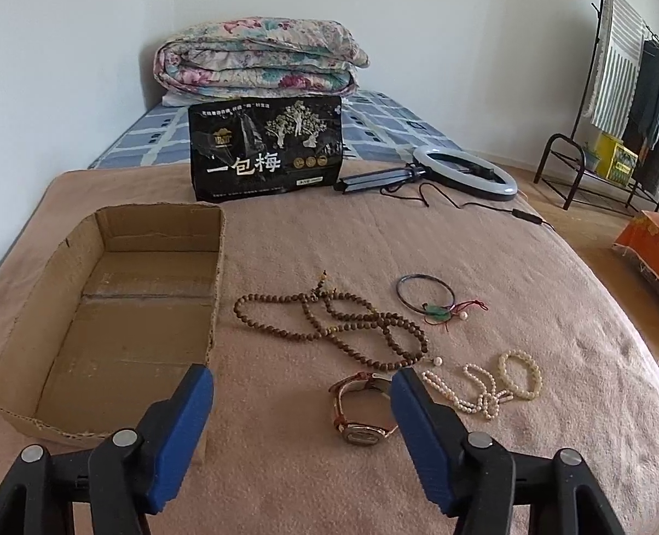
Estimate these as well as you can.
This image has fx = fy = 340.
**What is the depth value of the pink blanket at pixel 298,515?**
Approx. 0.183m.

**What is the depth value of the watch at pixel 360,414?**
Approx. 0.251m.

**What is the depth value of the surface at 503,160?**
Approx. 1.950m.

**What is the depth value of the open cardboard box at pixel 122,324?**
Approx. 0.276m.

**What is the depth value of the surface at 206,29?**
Approx. 0.852m.

